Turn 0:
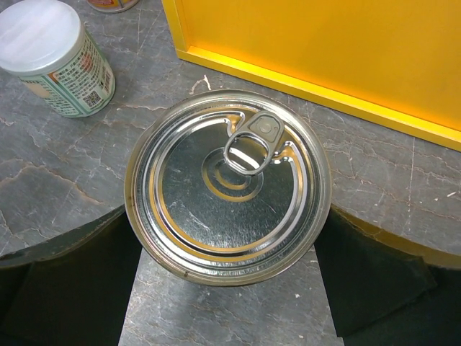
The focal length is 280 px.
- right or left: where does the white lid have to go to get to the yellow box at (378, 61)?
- Right
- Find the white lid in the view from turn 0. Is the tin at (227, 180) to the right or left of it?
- Right
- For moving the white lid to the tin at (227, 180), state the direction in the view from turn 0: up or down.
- Down
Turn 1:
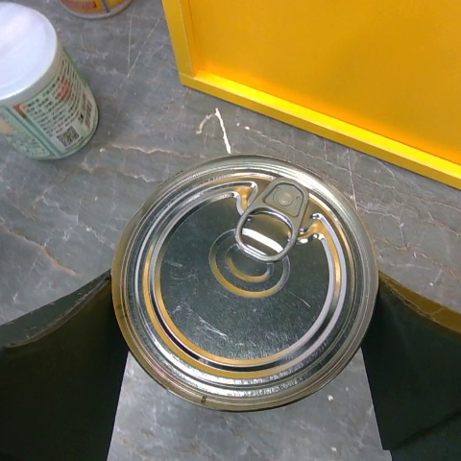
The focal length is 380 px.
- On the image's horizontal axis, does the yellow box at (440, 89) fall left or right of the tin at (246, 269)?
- Right
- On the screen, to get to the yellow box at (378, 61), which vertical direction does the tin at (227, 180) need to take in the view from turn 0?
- Up
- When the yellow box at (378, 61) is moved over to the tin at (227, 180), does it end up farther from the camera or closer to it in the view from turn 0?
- Closer
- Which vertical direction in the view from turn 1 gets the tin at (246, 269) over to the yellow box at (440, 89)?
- Up
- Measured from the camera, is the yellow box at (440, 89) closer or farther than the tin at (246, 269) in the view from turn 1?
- Farther
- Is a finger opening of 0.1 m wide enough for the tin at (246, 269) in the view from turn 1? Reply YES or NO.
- YES
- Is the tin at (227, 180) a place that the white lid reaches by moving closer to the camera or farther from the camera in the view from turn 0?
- Closer
